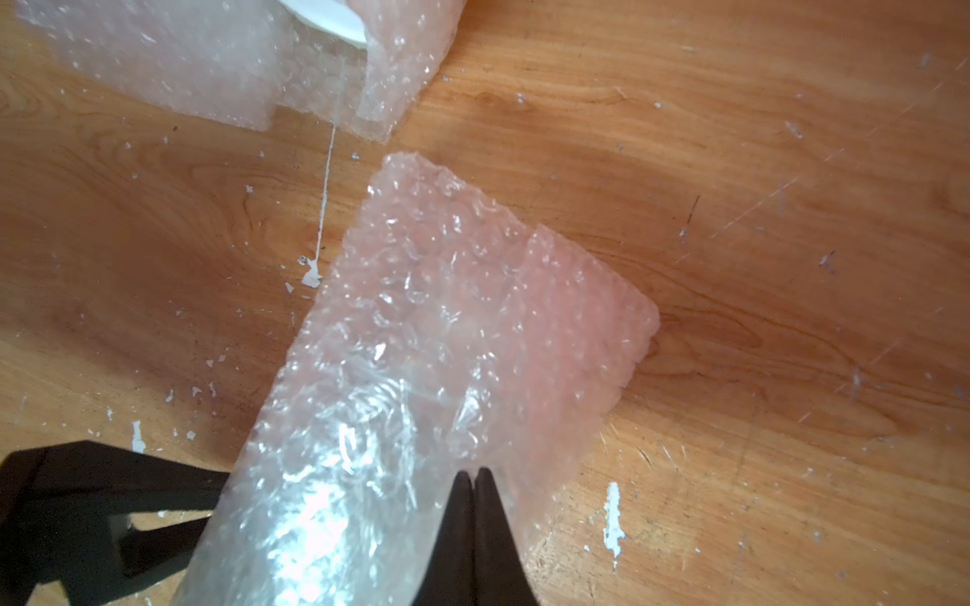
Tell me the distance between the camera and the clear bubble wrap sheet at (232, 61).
Approximately 14.3 centimeters.
